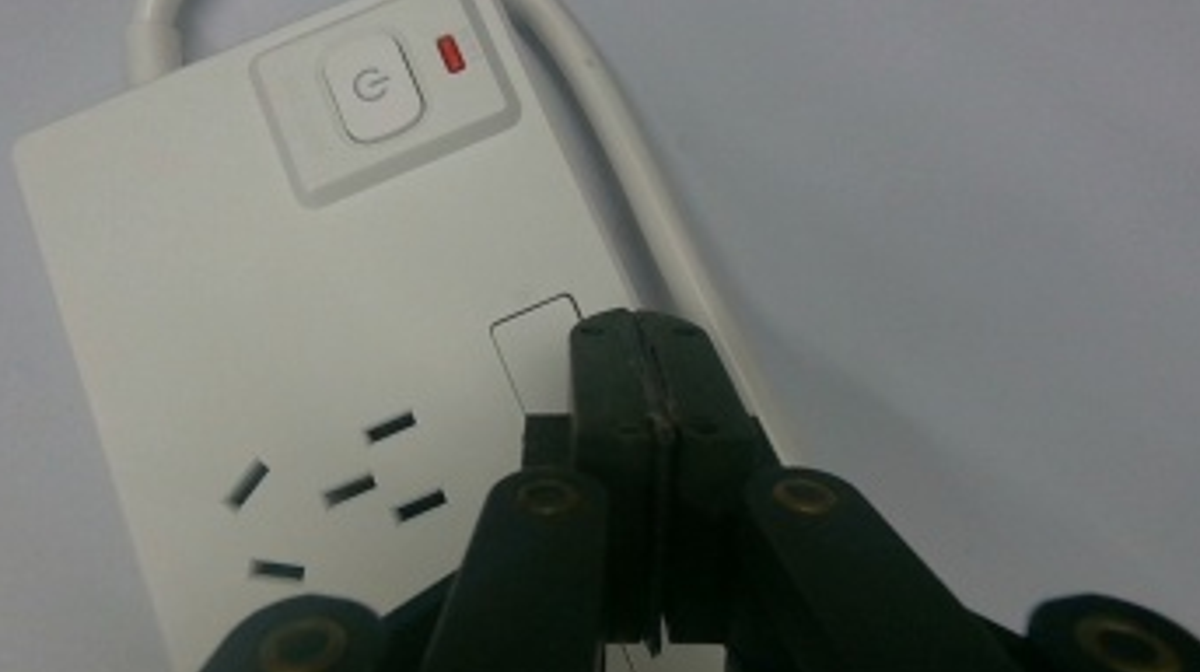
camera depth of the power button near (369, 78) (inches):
5
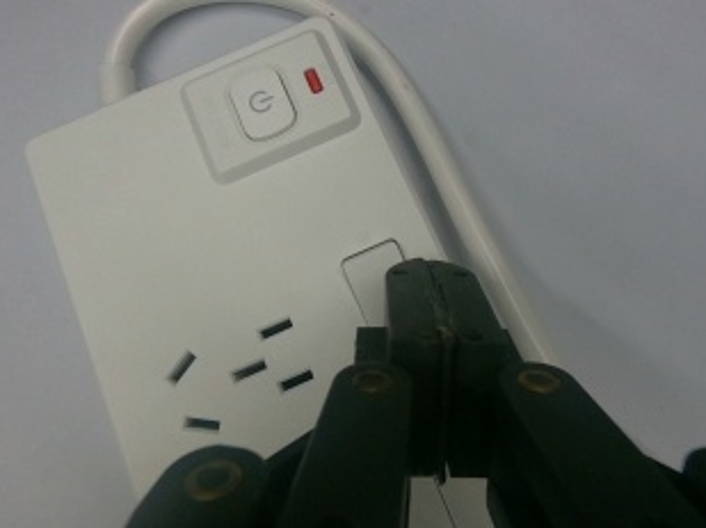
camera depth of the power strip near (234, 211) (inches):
5
